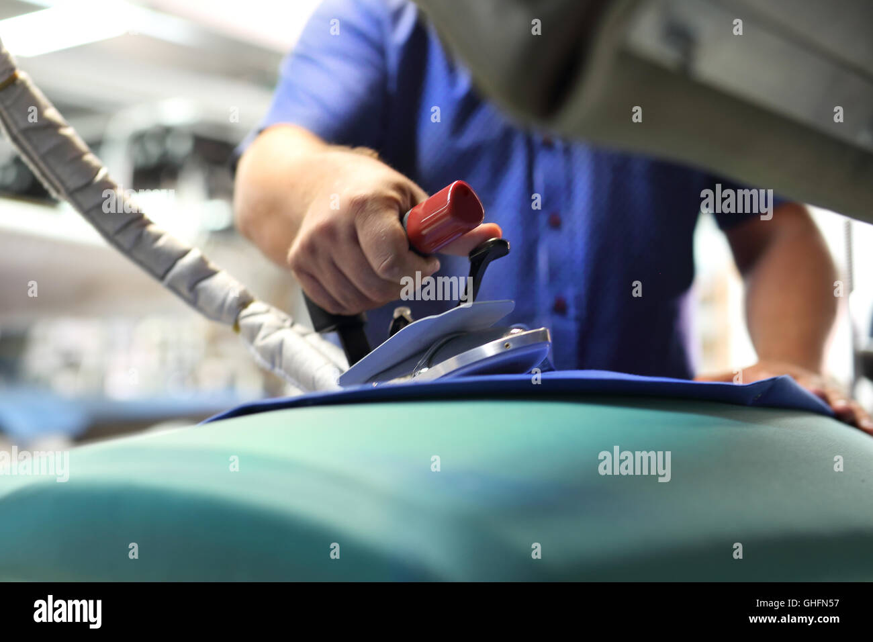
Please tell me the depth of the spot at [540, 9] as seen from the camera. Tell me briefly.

It's about 59.7 centimeters away.

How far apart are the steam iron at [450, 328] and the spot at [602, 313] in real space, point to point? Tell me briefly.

Close to 46.3 centimeters.

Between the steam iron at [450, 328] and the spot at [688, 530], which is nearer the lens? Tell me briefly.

The nearer one is the spot at [688, 530].

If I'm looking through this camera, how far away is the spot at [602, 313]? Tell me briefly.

About 140.2 centimeters from the camera.

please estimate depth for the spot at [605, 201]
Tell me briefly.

Roughly 141.5 centimeters.

